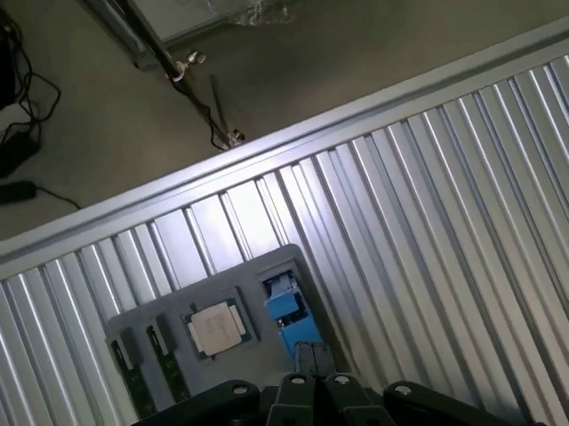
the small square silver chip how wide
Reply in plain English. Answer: Looks like 0.050m.
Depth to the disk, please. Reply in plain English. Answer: I'd estimate 0.187m.
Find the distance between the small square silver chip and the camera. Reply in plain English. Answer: 0.325m from the camera.
